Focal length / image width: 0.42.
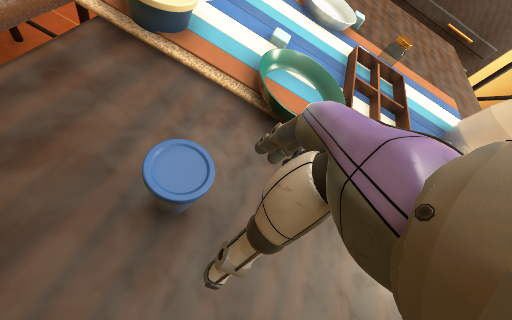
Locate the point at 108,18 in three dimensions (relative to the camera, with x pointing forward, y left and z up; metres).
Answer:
(0.314, 0.207, 0.198)

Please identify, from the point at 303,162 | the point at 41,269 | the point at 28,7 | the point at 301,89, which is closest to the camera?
the point at 303,162

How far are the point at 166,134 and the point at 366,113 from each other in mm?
378

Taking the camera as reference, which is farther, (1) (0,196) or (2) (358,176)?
(1) (0,196)

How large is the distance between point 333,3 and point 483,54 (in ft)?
5.054

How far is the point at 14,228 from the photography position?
182 mm

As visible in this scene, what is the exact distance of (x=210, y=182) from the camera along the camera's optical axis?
185mm

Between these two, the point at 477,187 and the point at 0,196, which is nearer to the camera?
the point at 477,187

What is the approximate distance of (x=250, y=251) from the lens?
0.387 feet

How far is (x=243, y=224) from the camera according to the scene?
0.846 ft

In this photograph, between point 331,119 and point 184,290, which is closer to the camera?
point 331,119

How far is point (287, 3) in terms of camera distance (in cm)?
54.7

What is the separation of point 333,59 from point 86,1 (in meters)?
0.451

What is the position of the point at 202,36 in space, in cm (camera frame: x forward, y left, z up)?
(36.3, 8.7, 20.0)

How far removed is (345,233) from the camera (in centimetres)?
7.1

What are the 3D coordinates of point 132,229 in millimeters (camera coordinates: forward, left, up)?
(213, 117, -66)

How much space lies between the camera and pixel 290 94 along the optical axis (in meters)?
0.381

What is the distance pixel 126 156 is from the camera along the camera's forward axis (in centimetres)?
24.3

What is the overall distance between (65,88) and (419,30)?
50.17 inches

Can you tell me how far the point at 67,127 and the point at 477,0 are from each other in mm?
2037

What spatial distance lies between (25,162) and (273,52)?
34.5cm

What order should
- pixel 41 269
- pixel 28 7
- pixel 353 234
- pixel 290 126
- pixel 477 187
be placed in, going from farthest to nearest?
pixel 28 7, pixel 41 269, pixel 290 126, pixel 353 234, pixel 477 187

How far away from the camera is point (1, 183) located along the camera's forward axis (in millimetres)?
192
